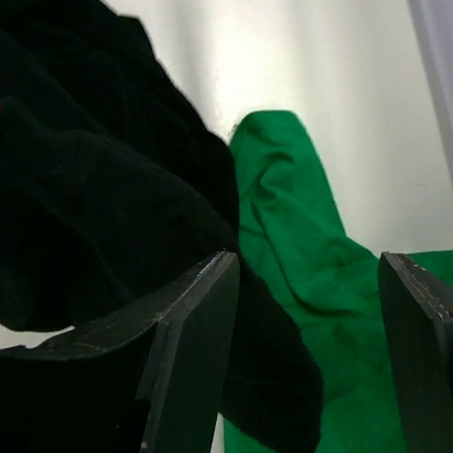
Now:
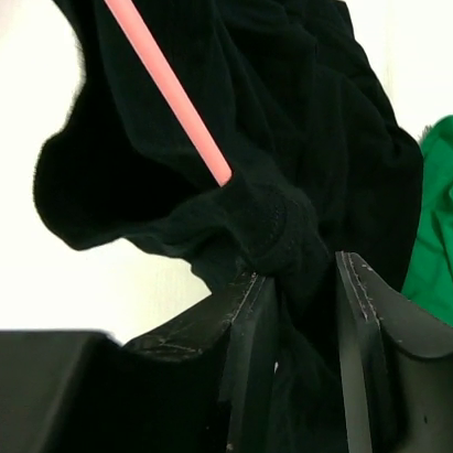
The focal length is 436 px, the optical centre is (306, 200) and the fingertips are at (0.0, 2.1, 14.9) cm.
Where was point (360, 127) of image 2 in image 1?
[167, 134]
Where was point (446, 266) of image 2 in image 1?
[269, 246]
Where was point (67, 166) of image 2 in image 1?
out of view
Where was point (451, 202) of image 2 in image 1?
[264, 189]
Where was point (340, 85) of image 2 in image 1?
[140, 99]
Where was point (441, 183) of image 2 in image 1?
[253, 174]
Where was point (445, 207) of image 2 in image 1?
[261, 195]
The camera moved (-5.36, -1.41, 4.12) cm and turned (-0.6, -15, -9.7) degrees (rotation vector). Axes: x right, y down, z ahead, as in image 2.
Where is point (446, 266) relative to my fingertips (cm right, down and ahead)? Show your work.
In image 1: (269, 246)
Lens distortion: small
Without the rotation = (269, 246) rotated by (0.6, 15, 9.7) degrees = (376, 245)
Disparity in x = 376 - 446 = -70 px
Pixels from centre = 376 - 306 = 70 px
Depth = (focal length * move right - pixels from centre * move ahead) / disparity = (436 * (-5.36) - 70 * 4.12) / (-70) = (-2336.96 - 288.4) / (-70) = -2625.36 / (-70) = 37.5 cm
Right of the camera = (x - centre x) * depth / focal length = (446 - 306) * 37.5 / 436 = 12.0 cm
Down from the camera = (y - centre y) * depth / focal length = (266 - 200) * 37.5 / 436 = 5.7 cm
From the fingertips = (right, down, depth) - fingertips = (12.0, 5.7, 37.5) - (0.0, 2.1, 14.9) = (12.0, 3.6, 22.6) cm
If I closed now, would that point be between the fingertips? no
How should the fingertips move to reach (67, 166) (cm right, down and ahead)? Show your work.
In image 1: out of view, so can't triangulate
Estimated depth ~ 15.2 cm
Right of the camera = (x - centre x) * depth / focal length = (67 - 306) * 15.2 / 436 = -8.3 cm
Down from the camera = (y - centre y) * depth / focal length = (166 - 200) * 15.2 / 436 = -1.2 cm
From the fingertips = (right, down, depth) - fingertips = (-8.3, -1.2, 15.2) - (0.0, 2.1, 14.9) = (-8.3, -3.3, 0.3) cm
If I closed now, would that point be between the fingertips? no
